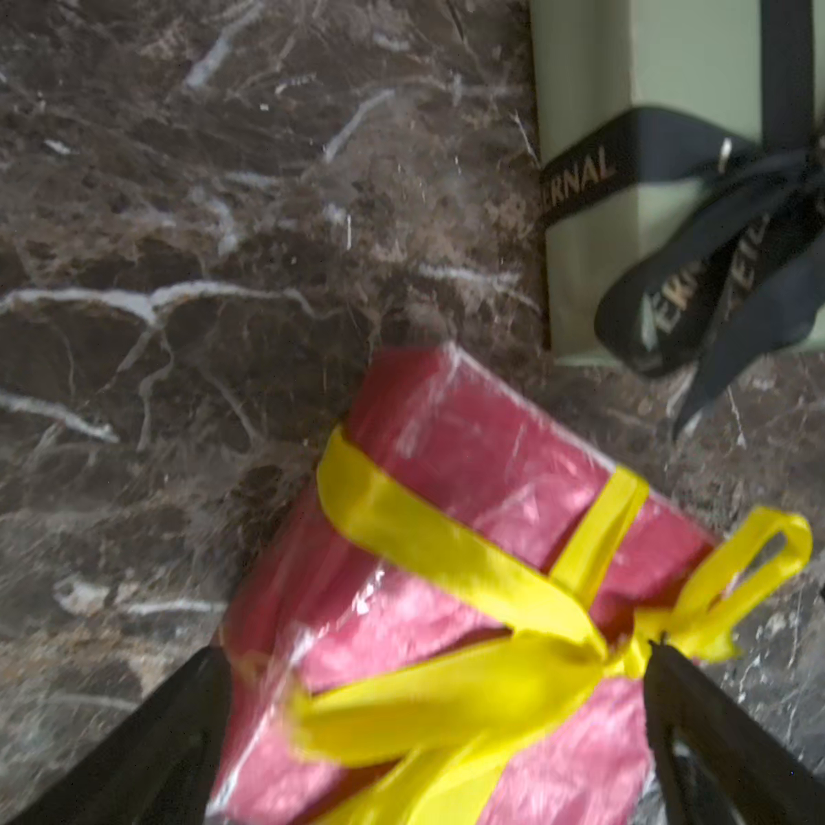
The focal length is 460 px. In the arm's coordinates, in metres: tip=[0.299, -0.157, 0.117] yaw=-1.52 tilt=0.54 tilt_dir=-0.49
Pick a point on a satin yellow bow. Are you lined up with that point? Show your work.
Satin yellow bow: at (458, 691)
Spot straight below the gripper: (399, 608)
Offset right in the image ≈ 0.017 m
Offset up in the image ≈ -0.024 m
Image right, in the arm's axes = (cos(yaw), sin(yaw)) = (cos(-1.52), sin(-1.52)) = (0.051, -0.999)
Image up, in the arm's axes = (-sin(yaw), cos(yaw)) = (0.999, 0.051)
Move = offset right · image right + offset up · image up = 0.017 · (0.051, -0.999) + (-0.024) · (0.999, 0.051) = (-0.023, -0.018) m
Goal = tip + move = (0.299, -0.157) + (-0.023, -0.018) = (0.276, -0.175) m
Length of the move = √((-0.023)² + (-0.018)²) = 0.029 m
Lined up (within 0.02 m)? 0.029 ≥ 0.02, so no
